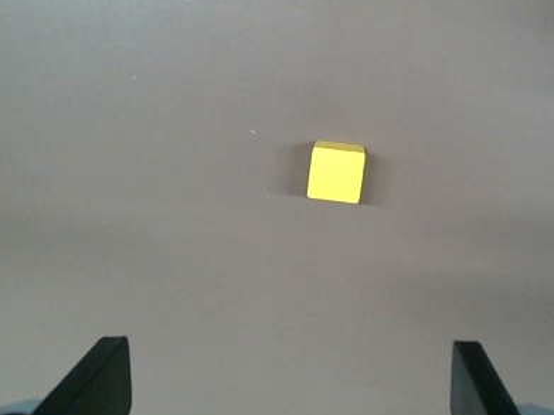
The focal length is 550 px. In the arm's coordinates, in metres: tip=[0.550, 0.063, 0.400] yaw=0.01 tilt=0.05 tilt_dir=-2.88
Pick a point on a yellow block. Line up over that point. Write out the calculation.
Yellow block: at (336, 163)
Going straight down, the gripper lands at: (334, 170)
Offset right in the picture ≈ 0.002 m
Offset up in the picture ≈ 0.007 m
Picture right, in the arm's axes = (cos(yaw), sin(yaw)) = (cos(0.01), sin(0.01)) = (1.000, 0.010)
Picture up, in the arm's axes = (-sin(yaw), cos(yaw)) = (-0.010, 1.000)
Move = offset right · picture right + offset up · picture up = 0.002 · (1.000, 0.010) + 0.007 · (-0.010, 1.000) = (0.002, 0.007) m
Target = tip + move = (0.550, 0.063) + (0.002, 0.007) = (0.552, 0.070) m
Length of the move = √(0.002² + 0.007²) = 0.007 m
Already lined up (within 0.02 m)? 0.007 < 0.02, so yes
